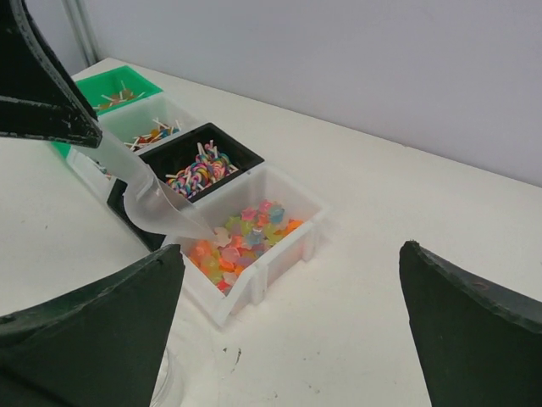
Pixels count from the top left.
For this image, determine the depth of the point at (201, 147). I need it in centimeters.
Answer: 55 cm.
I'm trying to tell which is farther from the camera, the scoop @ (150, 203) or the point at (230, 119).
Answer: The point at (230, 119).
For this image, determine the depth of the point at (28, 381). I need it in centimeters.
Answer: 6 cm.
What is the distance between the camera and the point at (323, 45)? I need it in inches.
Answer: 24 in.
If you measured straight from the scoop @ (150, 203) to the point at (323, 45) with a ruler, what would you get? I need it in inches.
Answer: 17 in.
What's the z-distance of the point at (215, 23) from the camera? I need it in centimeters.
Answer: 68 cm.
